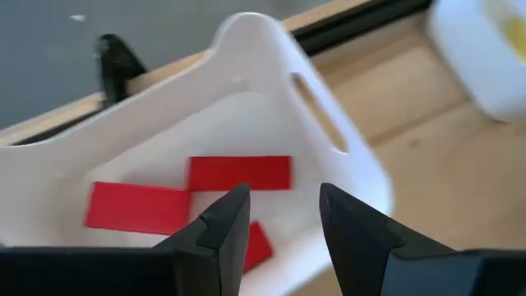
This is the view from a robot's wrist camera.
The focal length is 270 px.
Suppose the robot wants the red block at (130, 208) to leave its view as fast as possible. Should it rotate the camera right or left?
Right.
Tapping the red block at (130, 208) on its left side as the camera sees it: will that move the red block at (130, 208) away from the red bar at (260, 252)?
No.
